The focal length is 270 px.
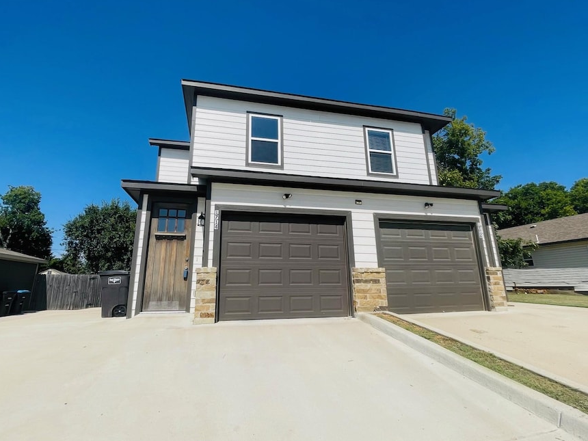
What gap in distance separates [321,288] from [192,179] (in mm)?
5370

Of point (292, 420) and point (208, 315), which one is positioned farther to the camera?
point (208, 315)

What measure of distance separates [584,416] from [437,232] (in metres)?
5.24

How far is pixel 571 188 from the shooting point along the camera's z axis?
36.6m

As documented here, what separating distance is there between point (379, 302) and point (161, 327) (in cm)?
450

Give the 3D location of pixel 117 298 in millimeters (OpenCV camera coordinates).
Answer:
(-4619, 2029, 6703)

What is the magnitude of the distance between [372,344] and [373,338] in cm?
33

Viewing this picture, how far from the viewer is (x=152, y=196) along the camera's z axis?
265 inches

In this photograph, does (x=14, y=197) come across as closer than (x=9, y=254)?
No

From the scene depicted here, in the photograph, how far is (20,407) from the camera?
2.27 metres

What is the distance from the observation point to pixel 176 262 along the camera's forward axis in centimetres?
681

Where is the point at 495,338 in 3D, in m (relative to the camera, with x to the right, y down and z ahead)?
(3.24, 1.90, 4.44)

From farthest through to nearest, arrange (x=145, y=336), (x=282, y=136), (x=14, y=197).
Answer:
(x=14, y=197)
(x=282, y=136)
(x=145, y=336)

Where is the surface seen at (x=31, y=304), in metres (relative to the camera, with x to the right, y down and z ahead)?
(-11.30, 3.60, 10.86)

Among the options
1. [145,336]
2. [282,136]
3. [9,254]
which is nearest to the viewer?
[145,336]

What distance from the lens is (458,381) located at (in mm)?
3009

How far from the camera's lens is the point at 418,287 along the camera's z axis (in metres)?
6.53

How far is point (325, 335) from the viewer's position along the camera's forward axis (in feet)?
14.9

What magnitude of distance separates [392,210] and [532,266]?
52.7 ft

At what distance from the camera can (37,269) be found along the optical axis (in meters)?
11.9

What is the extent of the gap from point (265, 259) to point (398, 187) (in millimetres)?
3853

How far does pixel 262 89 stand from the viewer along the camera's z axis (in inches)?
284
